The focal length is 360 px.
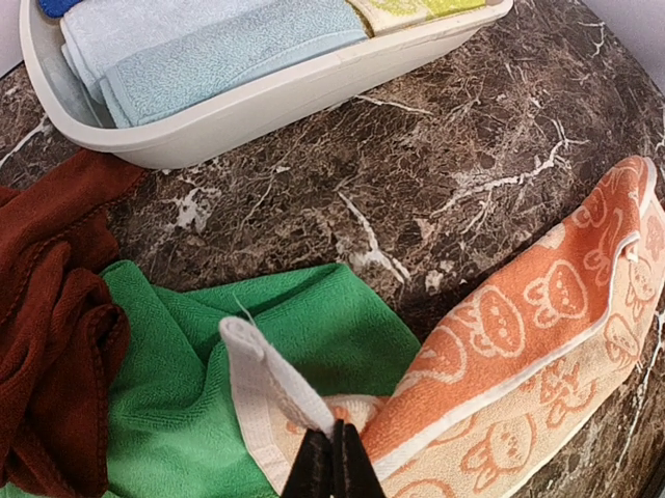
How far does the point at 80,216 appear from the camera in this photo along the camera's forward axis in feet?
0.564

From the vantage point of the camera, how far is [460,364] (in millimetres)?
182

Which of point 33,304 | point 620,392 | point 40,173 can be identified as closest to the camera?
point 33,304

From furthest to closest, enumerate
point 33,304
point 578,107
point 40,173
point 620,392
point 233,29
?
point 578,107
point 620,392
point 40,173
point 233,29
point 33,304

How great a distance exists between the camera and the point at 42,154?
0.202m

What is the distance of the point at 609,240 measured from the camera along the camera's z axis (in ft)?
0.729

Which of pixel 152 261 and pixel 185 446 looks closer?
pixel 185 446

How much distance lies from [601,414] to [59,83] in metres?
0.457

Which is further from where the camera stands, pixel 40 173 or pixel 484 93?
pixel 484 93

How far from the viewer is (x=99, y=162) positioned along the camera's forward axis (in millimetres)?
188

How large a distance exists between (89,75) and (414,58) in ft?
0.714

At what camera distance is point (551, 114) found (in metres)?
0.286

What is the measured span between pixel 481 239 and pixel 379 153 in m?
0.094

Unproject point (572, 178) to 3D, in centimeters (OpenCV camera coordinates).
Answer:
(22.8, -6.6, 26.8)

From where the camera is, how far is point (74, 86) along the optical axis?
0.173m

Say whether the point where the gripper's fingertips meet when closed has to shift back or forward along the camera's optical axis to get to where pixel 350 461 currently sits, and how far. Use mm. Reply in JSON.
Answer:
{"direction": "back", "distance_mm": 23}

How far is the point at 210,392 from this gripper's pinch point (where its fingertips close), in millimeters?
81

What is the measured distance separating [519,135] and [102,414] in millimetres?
350

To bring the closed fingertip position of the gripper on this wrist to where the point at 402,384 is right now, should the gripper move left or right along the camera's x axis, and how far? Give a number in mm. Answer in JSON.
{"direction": "right", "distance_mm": 39}

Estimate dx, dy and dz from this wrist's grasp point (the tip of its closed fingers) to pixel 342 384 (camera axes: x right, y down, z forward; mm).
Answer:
(8, 20, 95)

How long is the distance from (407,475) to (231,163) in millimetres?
226

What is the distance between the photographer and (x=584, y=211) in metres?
0.245

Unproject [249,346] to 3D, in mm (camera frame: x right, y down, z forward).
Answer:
(-23, 30, 107)

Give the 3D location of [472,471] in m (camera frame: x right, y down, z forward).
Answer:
(0.097, 0.144, 0.188)

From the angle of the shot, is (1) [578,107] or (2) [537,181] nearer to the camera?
(2) [537,181]

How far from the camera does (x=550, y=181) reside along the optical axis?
262mm

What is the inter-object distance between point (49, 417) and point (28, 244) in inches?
3.44
